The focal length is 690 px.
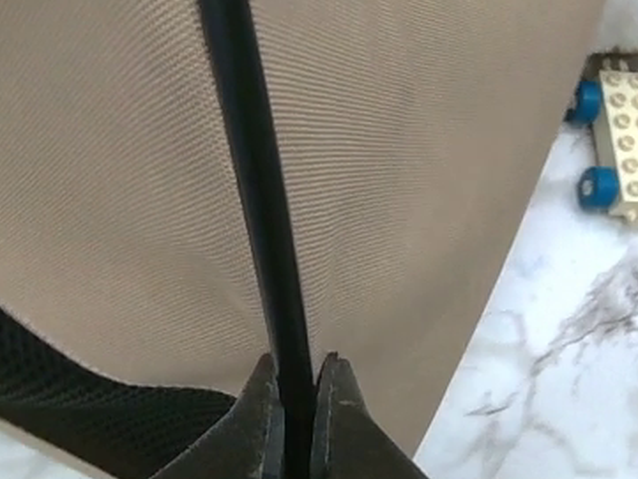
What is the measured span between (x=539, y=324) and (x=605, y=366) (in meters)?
0.05

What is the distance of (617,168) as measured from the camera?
42.3 cm

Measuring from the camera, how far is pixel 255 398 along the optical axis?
11.6 cm

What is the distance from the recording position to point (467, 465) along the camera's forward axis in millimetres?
367

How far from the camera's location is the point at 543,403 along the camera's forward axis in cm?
38.6

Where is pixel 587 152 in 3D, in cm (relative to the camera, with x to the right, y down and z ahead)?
(17.8, -5.7, 45.8)

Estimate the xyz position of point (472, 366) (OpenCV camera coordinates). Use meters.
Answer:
(0.088, 0.073, 0.391)

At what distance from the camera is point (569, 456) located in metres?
0.38

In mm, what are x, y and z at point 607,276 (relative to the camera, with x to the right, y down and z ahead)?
(179, 23, 424)

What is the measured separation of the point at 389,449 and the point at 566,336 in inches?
13.50

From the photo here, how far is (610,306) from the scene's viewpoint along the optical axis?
0.42 metres

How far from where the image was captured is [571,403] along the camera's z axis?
388 millimetres

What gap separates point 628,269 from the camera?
42.7 centimetres

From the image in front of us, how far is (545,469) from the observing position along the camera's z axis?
14.61 inches

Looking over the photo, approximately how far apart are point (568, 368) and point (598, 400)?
0.081 ft
